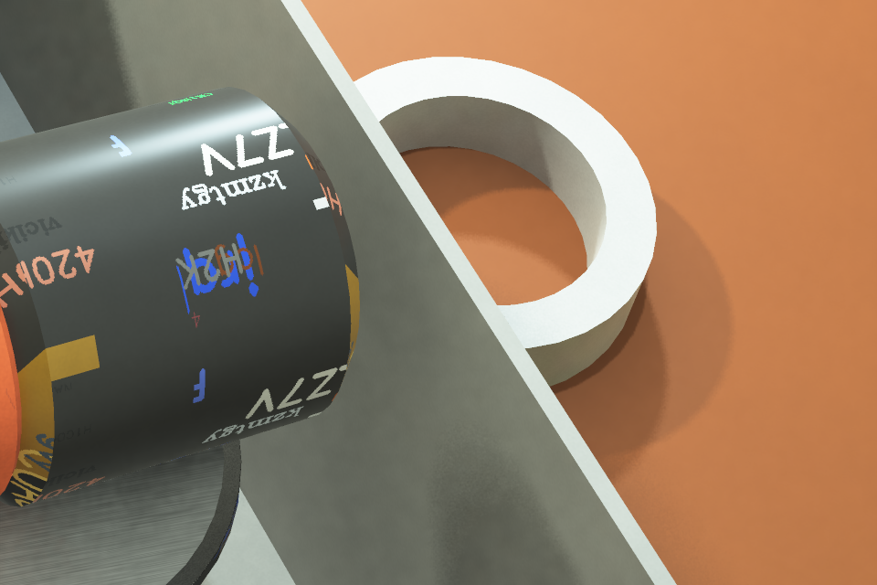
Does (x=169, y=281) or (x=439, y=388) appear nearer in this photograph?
(x=169, y=281)

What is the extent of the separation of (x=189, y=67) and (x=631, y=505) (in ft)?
0.609

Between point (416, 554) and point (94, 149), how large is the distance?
0.149 metres

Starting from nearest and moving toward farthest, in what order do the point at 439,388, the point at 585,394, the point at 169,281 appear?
the point at 169,281
the point at 439,388
the point at 585,394

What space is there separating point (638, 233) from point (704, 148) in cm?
6.7

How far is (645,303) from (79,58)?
0.184 m

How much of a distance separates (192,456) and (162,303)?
86 millimetres

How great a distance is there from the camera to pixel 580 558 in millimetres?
694

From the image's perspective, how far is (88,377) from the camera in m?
0.659

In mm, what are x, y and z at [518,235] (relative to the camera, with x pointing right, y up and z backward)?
(24, 17, -935)

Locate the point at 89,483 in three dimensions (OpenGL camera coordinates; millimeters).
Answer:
(-76, -41, -685)

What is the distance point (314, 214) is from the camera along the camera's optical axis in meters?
0.685

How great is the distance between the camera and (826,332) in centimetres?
93.7

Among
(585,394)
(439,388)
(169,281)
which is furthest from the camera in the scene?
(585,394)

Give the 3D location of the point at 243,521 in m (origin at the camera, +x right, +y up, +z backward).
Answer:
(-0.053, -0.062, -0.854)

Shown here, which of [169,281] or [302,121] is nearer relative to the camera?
[169,281]

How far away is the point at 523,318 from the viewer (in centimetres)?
88.7

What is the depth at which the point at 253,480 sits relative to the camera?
85.0 centimetres

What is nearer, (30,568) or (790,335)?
(30,568)

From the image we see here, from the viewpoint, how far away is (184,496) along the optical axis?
74.1 cm

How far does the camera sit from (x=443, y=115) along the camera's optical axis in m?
0.937

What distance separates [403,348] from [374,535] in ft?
0.223

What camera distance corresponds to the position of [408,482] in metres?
0.762
